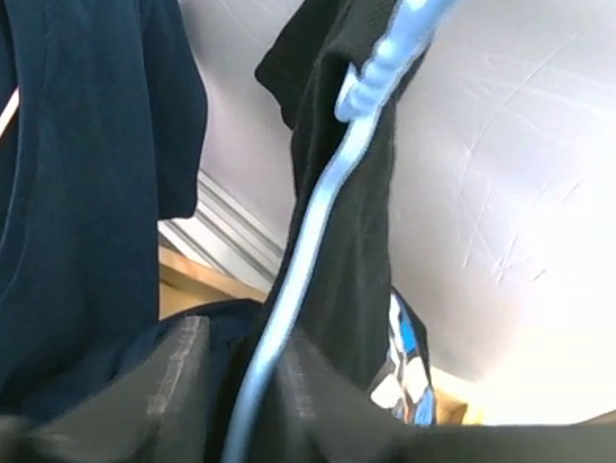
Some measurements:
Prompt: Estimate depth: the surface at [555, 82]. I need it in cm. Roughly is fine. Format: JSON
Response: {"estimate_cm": 32}

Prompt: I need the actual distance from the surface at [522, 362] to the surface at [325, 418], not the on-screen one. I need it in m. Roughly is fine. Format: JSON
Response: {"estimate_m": 0.46}

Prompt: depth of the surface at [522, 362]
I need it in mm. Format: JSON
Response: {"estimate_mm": 507}

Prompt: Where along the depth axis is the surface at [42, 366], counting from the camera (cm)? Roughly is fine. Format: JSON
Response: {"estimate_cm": 41}

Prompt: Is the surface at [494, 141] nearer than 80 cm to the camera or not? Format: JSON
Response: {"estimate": true}

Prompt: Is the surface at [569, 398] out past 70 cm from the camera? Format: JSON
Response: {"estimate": false}

